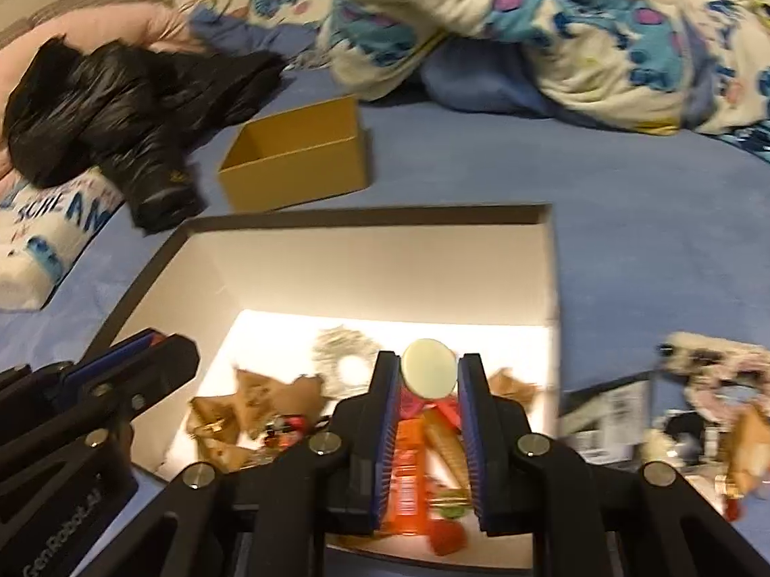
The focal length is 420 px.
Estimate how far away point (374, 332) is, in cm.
35.0
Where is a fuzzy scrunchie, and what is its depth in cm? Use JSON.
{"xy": [732, 362], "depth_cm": 21.4}
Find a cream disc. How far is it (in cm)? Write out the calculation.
Position in the image: (429, 368)
Edge pixels: (429, 339), (429, 401)
Apparent size = 401 - 339 = 62 px
Real size ≈ 1.9 cm
Depth = focal length * real size / apparent size = 420 * 1.9 / 62 = 12.9 cm
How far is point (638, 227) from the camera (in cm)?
39.6
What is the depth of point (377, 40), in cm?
62.8
